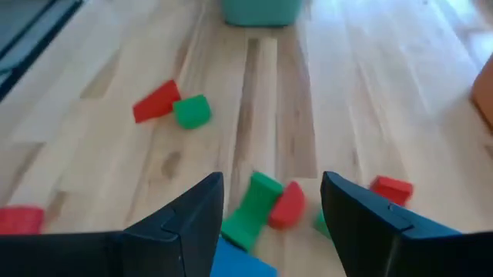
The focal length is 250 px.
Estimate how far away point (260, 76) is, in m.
0.339
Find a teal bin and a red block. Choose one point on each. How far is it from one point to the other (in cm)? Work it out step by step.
Teal bin: at (247, 12), depth ≈ 37.5 cm
Red block: at (152, 107), depth ≈ 29.8 cm
Gap across the image ≈ 18.9 cm
Depth gap = 37.5 − 29.8 = 7.7 cm
Distance = √(gap across the image² + depth gap²) = √(18.9² + 7.7²) = 20.4 cm
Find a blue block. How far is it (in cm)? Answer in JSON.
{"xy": [235, 264], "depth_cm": 20.1}
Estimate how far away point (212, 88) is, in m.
0.328
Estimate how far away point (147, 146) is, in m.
0.281
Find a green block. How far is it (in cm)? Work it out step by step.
Location: (190, 108)
Edge pixels: (176, 117), (209, 108)
Span in pixels = √((209 − 176)² + (117 − 108)²) = 34 px
Real span ≈ 3.8 cm
Depth = focal length × real span / span in pixels = 250 × 3.8 / 34 = 27.9 cm
